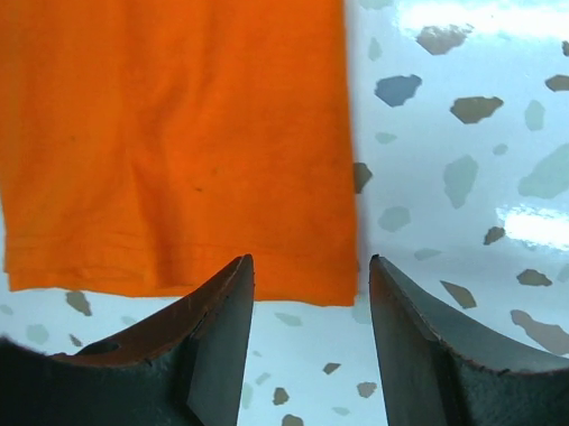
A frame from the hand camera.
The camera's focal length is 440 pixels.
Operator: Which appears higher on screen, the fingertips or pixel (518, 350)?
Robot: The fingertips are higher in the image.
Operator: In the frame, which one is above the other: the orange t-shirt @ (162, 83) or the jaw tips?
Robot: In the frame, the orange t-shirt @ (162, 83) is above the jaw tips.
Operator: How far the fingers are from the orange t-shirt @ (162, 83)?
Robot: Distance is 119 millimetres.
